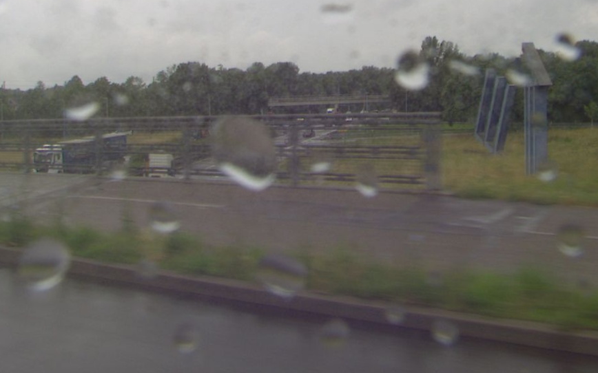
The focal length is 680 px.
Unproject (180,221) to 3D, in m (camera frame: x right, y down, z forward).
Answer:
(-1.33, 0.37, 7.68)

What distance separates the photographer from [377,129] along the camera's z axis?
9825 millimetres

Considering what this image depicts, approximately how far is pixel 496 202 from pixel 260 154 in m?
3.98

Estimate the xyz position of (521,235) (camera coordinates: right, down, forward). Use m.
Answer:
(2.23, 0.47, 6.89)

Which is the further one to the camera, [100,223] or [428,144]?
[428,144]

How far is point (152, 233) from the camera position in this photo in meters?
6.32

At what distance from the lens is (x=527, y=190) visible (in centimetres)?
893

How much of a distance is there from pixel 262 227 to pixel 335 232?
0.84 metres

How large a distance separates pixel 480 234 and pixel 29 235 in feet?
15.4

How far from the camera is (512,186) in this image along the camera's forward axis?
10018mm

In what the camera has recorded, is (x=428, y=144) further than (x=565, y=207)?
Yes

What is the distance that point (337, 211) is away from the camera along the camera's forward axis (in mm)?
8177

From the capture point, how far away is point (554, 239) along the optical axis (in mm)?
6639

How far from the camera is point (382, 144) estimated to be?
9.68 metres

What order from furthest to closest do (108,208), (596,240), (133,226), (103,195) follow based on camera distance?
(103,195) > (108,208) > (133,226) > (596,240)

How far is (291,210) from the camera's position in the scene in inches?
332

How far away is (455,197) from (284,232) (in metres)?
2.78

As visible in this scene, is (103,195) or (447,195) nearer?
(447,195)

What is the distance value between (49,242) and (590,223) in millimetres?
5669

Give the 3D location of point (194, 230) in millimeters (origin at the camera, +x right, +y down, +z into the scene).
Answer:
(-1094, 433, 7165)

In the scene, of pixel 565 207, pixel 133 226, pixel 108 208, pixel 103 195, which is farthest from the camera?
pixel 103 195

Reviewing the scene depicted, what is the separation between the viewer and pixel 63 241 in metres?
6.97

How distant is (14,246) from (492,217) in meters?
5.24
